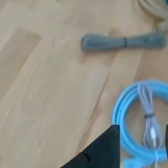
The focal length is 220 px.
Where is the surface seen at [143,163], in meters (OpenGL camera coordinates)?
(0.091, -0.122, -0.313)

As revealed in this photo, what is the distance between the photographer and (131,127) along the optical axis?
0.348 metres

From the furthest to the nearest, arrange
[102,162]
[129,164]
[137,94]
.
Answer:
[137,94], [129,164], [102,162]

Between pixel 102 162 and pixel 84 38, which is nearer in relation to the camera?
pixel 102 162

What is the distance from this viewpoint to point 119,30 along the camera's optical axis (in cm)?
44.0

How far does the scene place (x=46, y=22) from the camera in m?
0.441

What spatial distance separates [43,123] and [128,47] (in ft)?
0.700

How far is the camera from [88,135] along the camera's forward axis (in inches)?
13.54

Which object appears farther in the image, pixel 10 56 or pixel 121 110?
pixel 10 56

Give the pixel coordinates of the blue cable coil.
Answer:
[119, 116]

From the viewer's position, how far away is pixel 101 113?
0.360 meters

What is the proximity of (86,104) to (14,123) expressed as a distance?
115mm

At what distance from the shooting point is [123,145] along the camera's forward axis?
12.75 inches

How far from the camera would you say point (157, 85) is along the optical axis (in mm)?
361

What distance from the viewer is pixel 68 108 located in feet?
1.193

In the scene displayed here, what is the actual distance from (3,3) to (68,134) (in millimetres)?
293

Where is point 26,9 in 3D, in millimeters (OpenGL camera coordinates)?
(-109, 145, -453)

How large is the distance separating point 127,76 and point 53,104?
141mm
